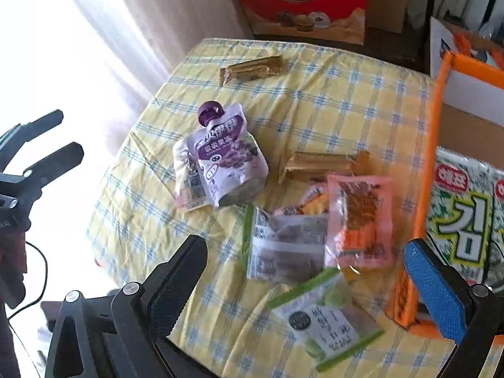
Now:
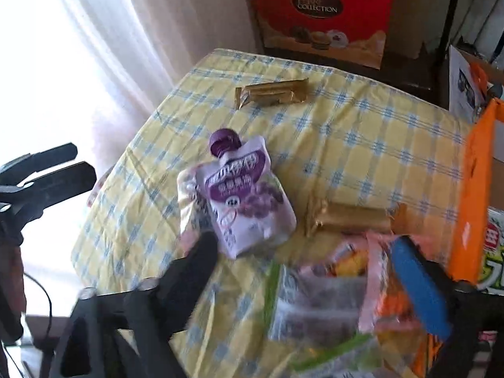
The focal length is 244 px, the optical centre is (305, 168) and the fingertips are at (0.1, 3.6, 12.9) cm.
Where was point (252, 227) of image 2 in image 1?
[230, 175]
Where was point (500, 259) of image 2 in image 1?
[471, 204]
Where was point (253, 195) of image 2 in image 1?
[233, 151]
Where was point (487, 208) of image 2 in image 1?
[439, 148]
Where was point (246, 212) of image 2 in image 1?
[226, 164]
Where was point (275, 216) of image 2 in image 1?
[250, 165]
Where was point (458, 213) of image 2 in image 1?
[424, 160]
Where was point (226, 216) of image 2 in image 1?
[210, 170]
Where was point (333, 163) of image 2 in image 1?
[303, 122]
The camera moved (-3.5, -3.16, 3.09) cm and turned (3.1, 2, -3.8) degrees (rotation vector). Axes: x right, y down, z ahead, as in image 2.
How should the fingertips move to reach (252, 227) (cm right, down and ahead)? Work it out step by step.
In image 1: (230, 175)
Lens distortion: small
Without the rotation = (230, 175) rotated by (-3.1, -2, 3.8) degrees = (220, 183)
Disparity in y = 183 - 227 = -44 px
Pixels from centre = 183 - 168 = 15 px
Depth = (focal length * move down - pixels from centre * move ahead) / disparity = (244 * (-3.16) - 15 * 3.09) / (-44) = (-771.04 - 46.35) / (-44) = -817.39 / (-44) = 18.6 cm
Right of the camera: about -4.2 cm
Down from the camera: about 4.7 cm
Offset = (right, down, depth) - fingertips = (-4.2, 4.7, 18.6) - (0.1, 3.6, 12.9) = (-4.3, 1.1, 5.7) cm
Between the fingers? no
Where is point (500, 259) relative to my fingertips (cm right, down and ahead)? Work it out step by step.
In image 1: (471, 204)
Lens distortion: too large to triangulate
Depth by eye: about 16.0 cm
Right of the camera: about 18.0 cm
Down from the camera: about 8.4 cm
Offset = (right, down, depth) - fingertips = (18.0, 8.4, 16.0) - (0.1, 3.6, 12.9) = (17.9, 4.8, 3.1) cm
Between the fingers? no
